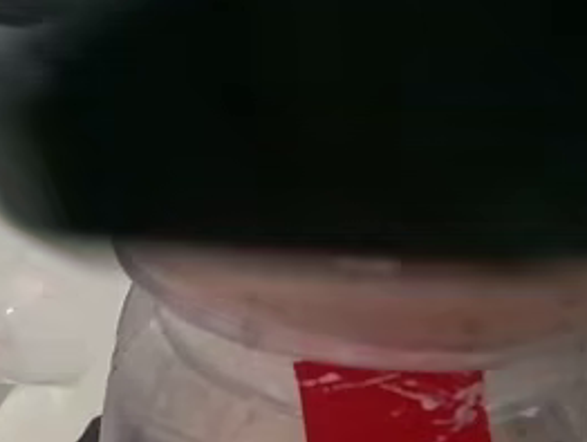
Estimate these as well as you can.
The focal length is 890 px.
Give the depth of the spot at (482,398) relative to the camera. Around 6.4 centimeters.
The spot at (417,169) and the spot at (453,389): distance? My estimate is 1.6 centimeters.
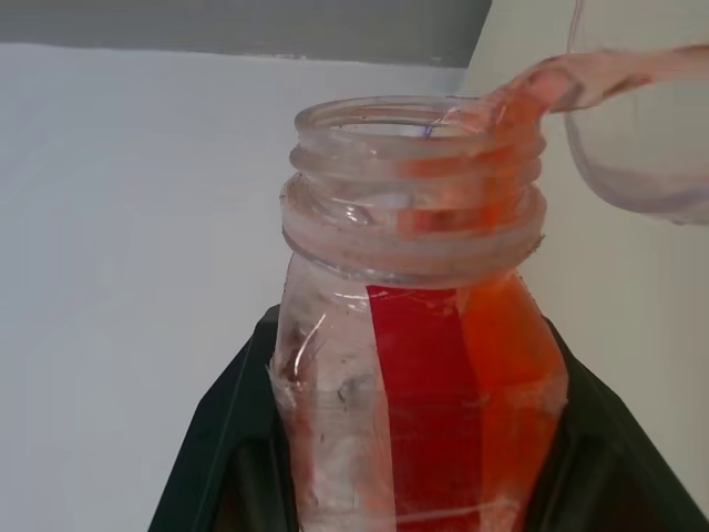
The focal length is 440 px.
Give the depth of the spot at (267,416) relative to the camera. Around 6.3 centimeters.
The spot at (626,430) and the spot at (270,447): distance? My estimate is 5.3 centimeters.
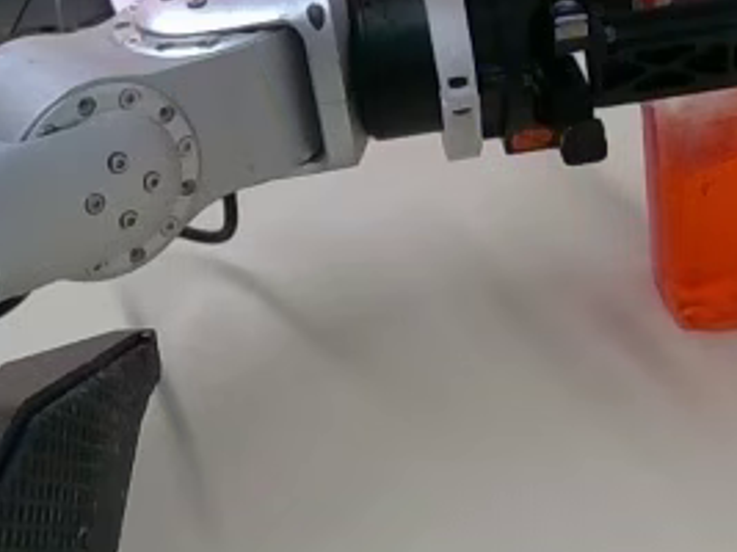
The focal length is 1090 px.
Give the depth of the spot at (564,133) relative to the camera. Around 30.9 centimeters.
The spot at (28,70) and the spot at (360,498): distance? My estimate is 15.5 centimeters.
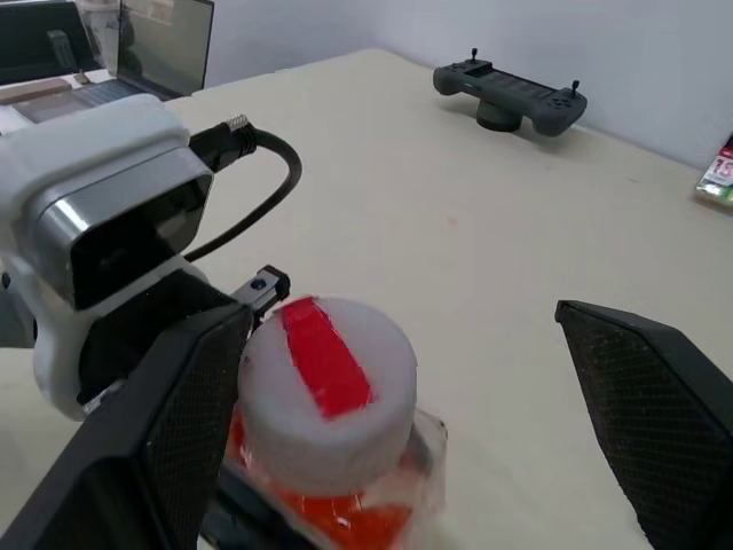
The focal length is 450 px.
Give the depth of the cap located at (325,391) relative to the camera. Around 9.7 centimeters.
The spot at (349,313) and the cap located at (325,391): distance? My estimate is 2.3 centimeters.
